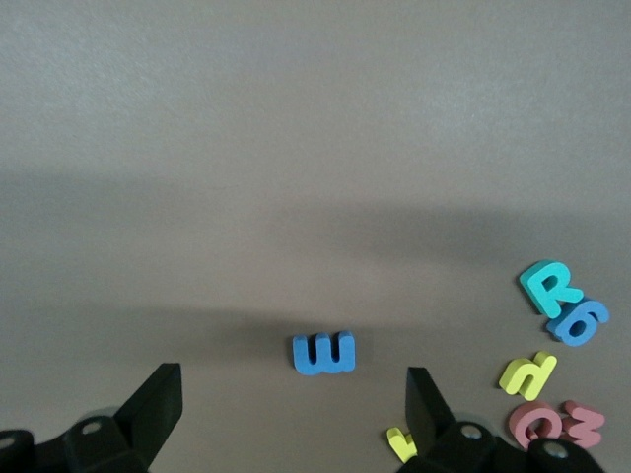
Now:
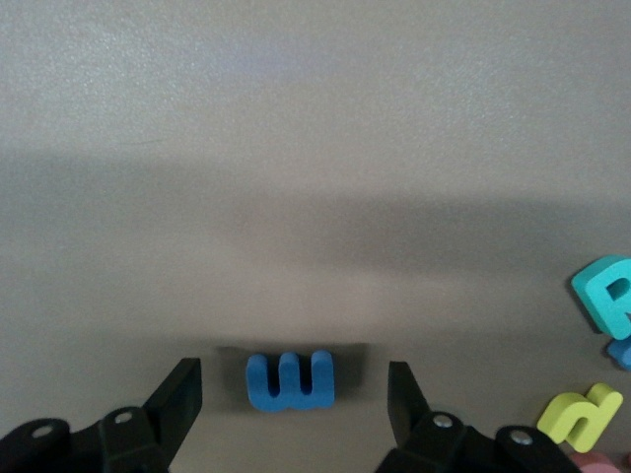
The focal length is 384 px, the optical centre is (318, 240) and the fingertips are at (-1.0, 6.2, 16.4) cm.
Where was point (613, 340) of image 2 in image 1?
[549, 319]
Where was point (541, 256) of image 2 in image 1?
[497, 260]
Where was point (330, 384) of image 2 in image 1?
[352, 355]
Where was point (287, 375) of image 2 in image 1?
[322, 349]
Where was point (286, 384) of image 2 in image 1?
[321, 355]
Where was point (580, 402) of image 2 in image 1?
[527, 364]
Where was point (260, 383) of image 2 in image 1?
[303, 354]
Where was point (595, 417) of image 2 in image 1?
[538, 374]
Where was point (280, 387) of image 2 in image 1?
[317, 357]
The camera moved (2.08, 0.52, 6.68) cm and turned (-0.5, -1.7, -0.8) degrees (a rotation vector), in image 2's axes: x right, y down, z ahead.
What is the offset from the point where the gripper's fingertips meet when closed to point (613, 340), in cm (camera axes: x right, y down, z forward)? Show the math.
In image 1: (549, 319)
Lens distortion: small
With the camera's turn undone = (549, 319) rotated by (0.5, 1.7, 0.8) degrees = (563, 320)
Disparity in x = 563 - 613 = -50 px
Pixels from centre = 563 - 318 = 245 px
Depth = (focal length · move right - pixels from centre · move ahead) / disparity = (384 · 2.08 - 245 · 6.68) / (-50) = (798.72 - 1636.6) / (-50) = -837.88 / (-50) = 16.8 cm
Right of the camera ≈ 13.1 cm
Down from the camera ≈ 4.4 cm
Offset = (right, down, depth) - fingertips = (13.1, 4.4, 16.8) - (-1.0, 6.2, 16.4) = (14.1, -1.8, 0.4) cm
Between the fingers? no
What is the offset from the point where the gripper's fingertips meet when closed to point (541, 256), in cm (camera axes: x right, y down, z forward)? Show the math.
In image 1: (497, 260)
Lens distortion: small
With the camera's turn undone = (497, 260) rotated by (0.5, 1.7, 0.8) degrees = (511, 260)
Disparity in x = 511 - 541 = -30 px
Pixels from centre = 511 - 318 = 193 px
Depth = (focal length · move right - pixels from centre · move ahead) / disparity = (384 · 2.08 - 193 · 6.68) / (-30) = (798.72 - 1289.24) / (-30) = -490.52 / (-30) = 16.4 cm
Right of the camera = (x - centre x) · depth / focal length = (541 - 318) · 16.4 / 384 = 9.5 cm
Down from the camera = (y - centre y) · depth / focal length = (256 - 240) · 16.4 / 384 = 0.7 cm
Offset = (right, down, depth) - fingertips = (9.5, 0.7, 16.4) - (-1.0, 6.2, 16.4) = (10.5, -5.5, 0.0) cm
Between the fingers? no
